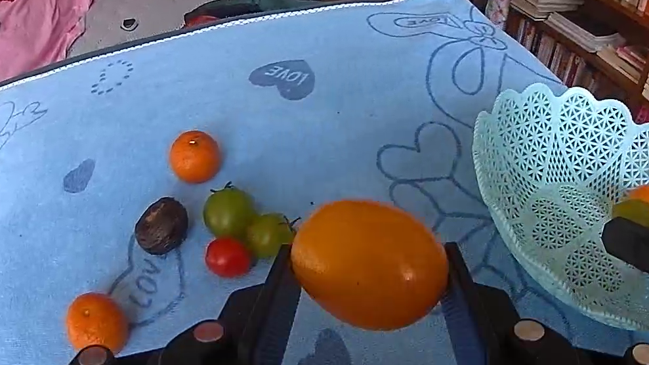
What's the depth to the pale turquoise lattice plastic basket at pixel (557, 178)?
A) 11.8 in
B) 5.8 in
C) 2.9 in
A)
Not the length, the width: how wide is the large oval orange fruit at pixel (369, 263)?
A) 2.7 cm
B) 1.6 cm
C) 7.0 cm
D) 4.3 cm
D)
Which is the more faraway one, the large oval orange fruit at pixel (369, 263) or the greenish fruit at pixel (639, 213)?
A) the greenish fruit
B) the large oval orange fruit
A)
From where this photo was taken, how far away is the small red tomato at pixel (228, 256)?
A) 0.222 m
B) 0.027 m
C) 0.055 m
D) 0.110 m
A)
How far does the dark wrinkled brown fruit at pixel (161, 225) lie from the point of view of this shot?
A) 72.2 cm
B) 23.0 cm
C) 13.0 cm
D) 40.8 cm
B)
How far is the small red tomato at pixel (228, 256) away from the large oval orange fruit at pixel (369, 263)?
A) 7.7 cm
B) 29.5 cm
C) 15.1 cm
C)
